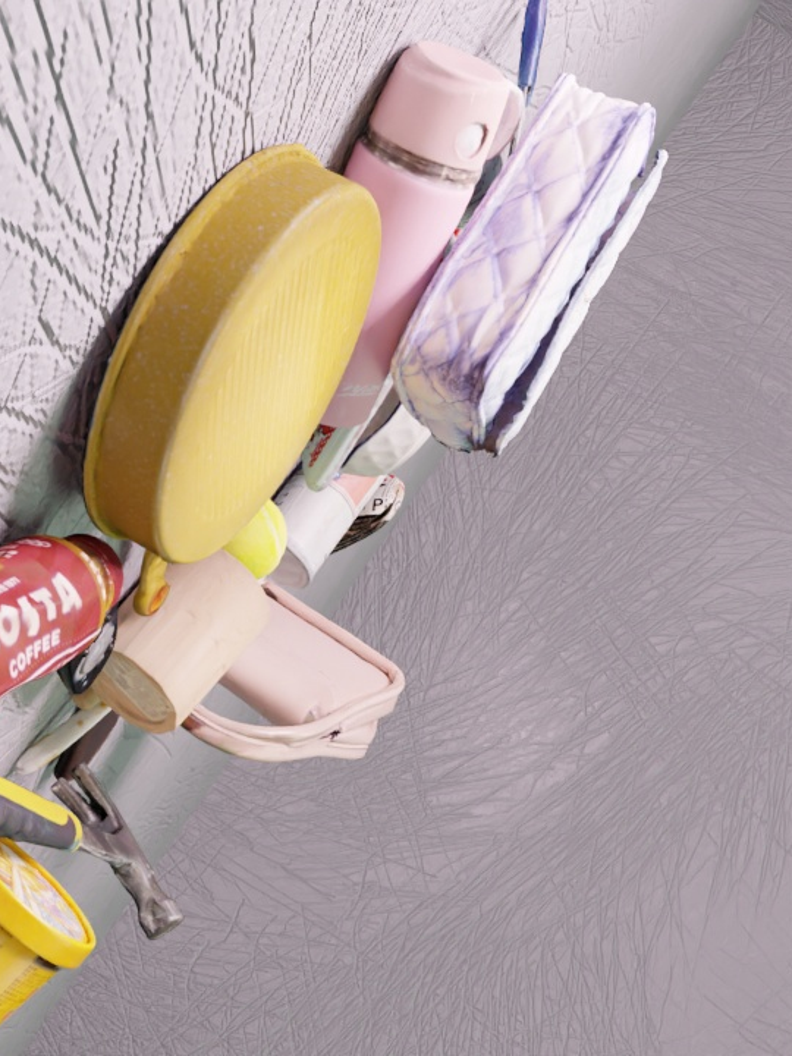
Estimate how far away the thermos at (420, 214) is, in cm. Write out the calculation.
Edges: (498, 67), (320, 425)
Physical size across the line of sight ~ 21.3 cm
Size in pixels = sqrt((498 - 320)**2 + (425 - 67)**2) = 400 px
Focal length ~ 1350 px
Distance = focal length * physical size / size in pixels = 1350 * 21.3 / 400 = 71.9 cm
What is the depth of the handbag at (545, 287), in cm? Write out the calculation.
Edges: (630, 100), (436, 440)
Physical size across the line of sight ~ 21.6 cm
Size in pixels = sqrt((630 - 436)**2 + (440 - 100)**2) = 391 px
Distance = focal length * physical size / size in pixels = 1350 * 21.6 / 391 = 74.6 cm
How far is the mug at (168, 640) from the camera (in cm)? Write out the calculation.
Edges: (240, 563), (112, 710)
Physical size across the line of sight ~ 13.0 cm
Size in pixels = sqrt((240 - 112)**2 + (710 - 563)**2) = 195 px
Distance = focal length * physical size / size in pixels = 1350 * 13.0 / 195 = 90.0 cm
